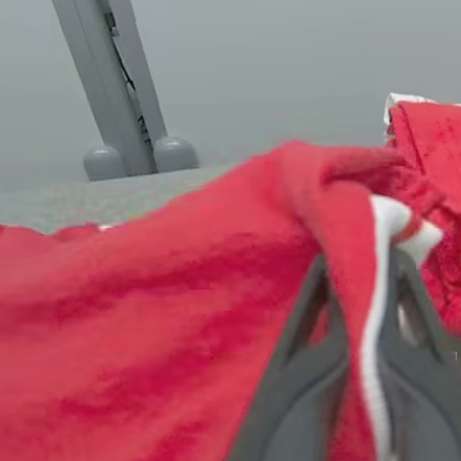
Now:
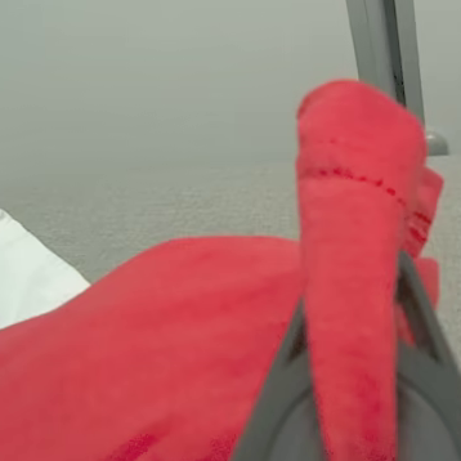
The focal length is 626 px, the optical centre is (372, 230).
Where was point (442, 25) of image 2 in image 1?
[165, 21]
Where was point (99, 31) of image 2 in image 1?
out of view
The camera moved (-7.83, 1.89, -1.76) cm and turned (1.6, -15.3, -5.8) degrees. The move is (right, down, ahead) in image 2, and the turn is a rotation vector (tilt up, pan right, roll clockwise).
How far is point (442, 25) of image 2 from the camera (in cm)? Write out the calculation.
Match in image 1: (165, 21)
Lens distortion: small
With the camera's turn undone = (165, 21) rotated by (-1.6, 15.3, 5.8) degrees = (360, 39)
Parallax in x = 360 − 442 = -82 px
Pixels from centre = 360 − 372 = -12 px
Depth = (focal length × move right − pixels from centre × move ahead) / parallax = (626 × (-7.83) − (-12) × (-1.76)) / (-82) = (-4901.58 − 21.12) / (-82) = -4922.7 / (-82) = 60.0 cm
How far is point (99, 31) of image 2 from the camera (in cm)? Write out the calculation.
Match in image 1: out of view, so can't triangulate
Depth by eye ≈ 65.6 cm
